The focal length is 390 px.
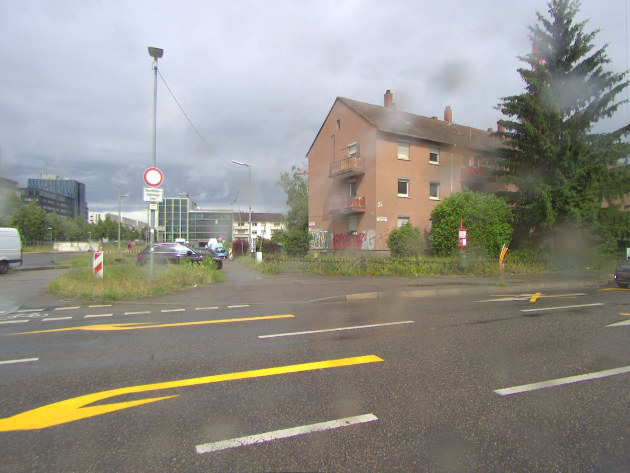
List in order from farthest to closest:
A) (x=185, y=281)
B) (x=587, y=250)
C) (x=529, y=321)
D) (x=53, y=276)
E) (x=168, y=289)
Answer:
(x=587, y=250) → (x=53, y=276) → (x=185, y=281) → (x=168, y=289) → (x=529, y=321)

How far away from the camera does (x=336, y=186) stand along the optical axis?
106 ft

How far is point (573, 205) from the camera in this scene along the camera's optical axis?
82.7 feet

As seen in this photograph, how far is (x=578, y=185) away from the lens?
2596cm

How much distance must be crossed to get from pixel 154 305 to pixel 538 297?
10619mm

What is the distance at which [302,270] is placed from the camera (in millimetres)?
18829

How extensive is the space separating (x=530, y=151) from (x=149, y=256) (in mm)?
25751

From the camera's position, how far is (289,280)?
12940 mm

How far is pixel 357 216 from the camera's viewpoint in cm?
2990

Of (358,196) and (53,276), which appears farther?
(358,196)

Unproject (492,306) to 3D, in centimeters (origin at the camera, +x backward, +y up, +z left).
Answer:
(-874, -147, -391)

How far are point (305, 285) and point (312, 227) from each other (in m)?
23.7

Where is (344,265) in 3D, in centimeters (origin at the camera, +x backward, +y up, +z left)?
(-1809, -132, -136)

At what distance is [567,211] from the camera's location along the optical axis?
984 inches

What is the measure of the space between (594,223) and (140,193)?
88.5 feet

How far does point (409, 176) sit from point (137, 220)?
22.8m

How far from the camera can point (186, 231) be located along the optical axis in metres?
12.2

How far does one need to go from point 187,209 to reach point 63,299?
4222mm

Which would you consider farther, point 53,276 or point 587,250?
point 587,250

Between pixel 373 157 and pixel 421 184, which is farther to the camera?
pixel 421 184

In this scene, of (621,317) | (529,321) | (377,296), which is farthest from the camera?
(377,296)

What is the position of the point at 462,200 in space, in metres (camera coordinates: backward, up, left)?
(-27.04, 2.34, -10.06)

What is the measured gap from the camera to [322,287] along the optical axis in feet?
37.0
